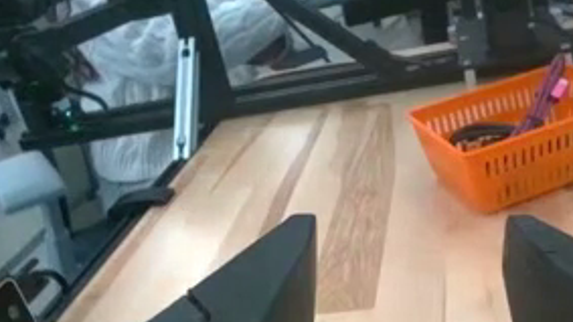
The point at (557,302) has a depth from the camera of 8cm.
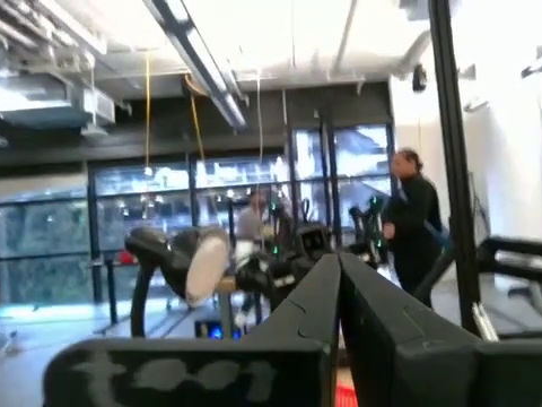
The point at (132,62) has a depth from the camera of 379cm.
